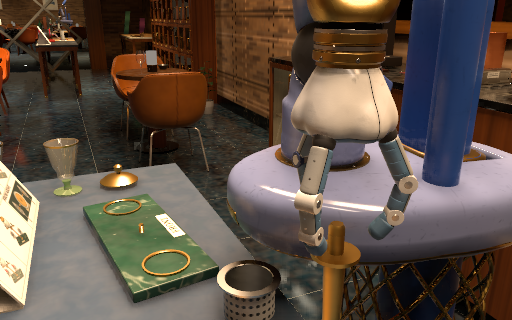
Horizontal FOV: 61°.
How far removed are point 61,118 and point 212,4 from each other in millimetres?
2443

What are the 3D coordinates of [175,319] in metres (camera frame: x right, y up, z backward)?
(-0.119, -0.236, -0.647)

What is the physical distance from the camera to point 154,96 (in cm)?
316.9

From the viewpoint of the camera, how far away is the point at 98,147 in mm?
4198

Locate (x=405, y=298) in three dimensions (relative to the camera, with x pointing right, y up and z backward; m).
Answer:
(0.289, -0.268, -0.845)

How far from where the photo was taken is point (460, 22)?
0.550 metres

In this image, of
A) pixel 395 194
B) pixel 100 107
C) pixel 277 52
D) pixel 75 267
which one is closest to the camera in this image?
pixel 395 194

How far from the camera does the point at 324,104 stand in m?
0.347

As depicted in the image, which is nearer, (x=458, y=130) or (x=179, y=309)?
(x=458, y=130)

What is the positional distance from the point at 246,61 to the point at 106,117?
187.9cm

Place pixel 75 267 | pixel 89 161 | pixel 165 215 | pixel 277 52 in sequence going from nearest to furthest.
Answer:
pixel 75 267
pixel 165 215
pixel 89 161
pixel 277 52

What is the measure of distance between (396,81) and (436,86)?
4.906 feet

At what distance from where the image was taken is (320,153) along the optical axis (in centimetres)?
34.9

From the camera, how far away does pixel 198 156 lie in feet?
12.913

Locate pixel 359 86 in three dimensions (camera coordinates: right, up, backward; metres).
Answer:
(0.082, 0.058, -0.344)

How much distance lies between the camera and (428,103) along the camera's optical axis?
2.418 feet

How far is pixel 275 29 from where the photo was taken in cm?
435.4

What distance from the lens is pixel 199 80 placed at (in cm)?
326.5

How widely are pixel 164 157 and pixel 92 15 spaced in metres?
7.453

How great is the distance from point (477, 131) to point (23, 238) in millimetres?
1532

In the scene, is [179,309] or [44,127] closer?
[179,309]

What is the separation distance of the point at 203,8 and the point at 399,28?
3654mm

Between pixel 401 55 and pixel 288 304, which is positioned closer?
pixel 288 304
